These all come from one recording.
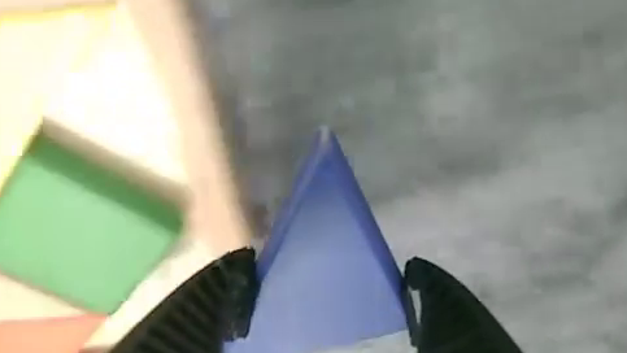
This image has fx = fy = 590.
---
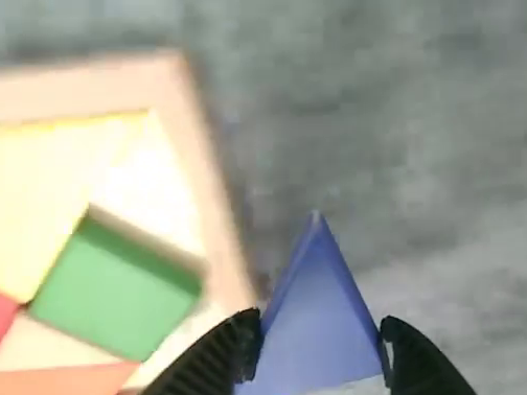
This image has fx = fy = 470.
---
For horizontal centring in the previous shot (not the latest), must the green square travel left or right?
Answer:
Right.
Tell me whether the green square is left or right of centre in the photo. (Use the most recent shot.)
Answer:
Left.
